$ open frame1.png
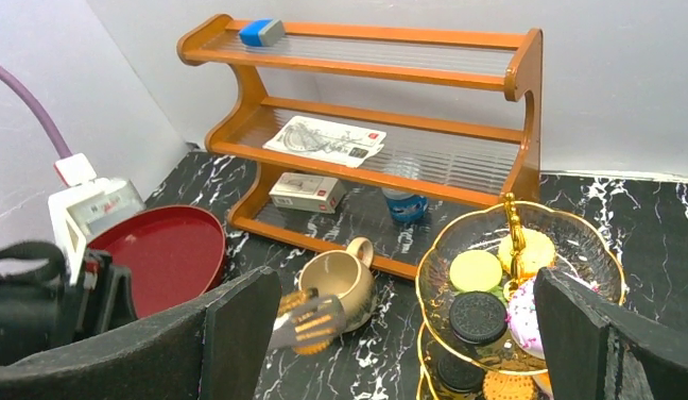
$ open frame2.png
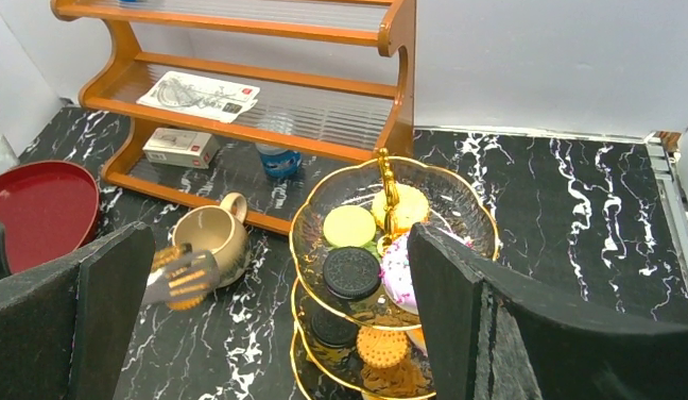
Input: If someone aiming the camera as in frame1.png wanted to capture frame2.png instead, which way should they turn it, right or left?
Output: right
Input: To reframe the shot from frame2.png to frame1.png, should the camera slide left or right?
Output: left
